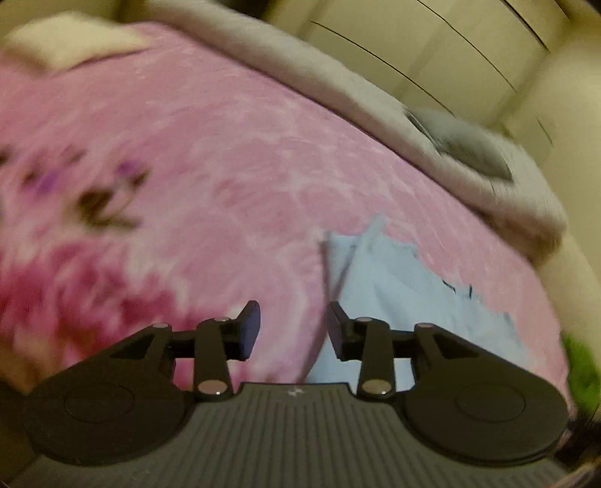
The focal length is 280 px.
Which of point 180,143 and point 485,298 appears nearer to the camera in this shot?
point 180,143

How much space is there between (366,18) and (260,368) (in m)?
2.423

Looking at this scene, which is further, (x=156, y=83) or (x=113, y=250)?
(x=156, y=83)

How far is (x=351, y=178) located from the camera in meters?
0.534

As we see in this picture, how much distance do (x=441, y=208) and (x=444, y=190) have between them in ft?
0.648

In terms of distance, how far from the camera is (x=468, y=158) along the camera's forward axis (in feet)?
2.791

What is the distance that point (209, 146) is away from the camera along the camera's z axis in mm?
372

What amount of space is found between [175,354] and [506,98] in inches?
116.75

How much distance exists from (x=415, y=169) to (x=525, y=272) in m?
0.699

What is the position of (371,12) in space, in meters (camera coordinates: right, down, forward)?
(0.600, -1.825, 1.564)

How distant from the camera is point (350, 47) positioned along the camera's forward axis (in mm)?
1801

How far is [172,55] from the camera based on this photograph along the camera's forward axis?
57.9cm

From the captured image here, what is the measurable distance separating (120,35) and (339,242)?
0.671 metres

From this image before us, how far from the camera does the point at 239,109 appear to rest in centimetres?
51.5

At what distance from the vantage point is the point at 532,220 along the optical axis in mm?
843

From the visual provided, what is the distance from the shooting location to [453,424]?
0.137ft

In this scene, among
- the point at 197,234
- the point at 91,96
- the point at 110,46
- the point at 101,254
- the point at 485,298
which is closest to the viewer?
the point at 101,254

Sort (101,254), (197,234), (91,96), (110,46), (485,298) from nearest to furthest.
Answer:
(101,254) → (197,234) → (91,96) → (110,46) → (485,298)

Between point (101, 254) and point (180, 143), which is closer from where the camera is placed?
point (101, 254)

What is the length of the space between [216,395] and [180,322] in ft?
0.479

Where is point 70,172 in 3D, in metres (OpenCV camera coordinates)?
(-0.240, -0.074, 0.215)

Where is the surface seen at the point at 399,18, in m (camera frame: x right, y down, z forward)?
(0.835, -1.791, 1.552)

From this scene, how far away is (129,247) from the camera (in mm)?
201
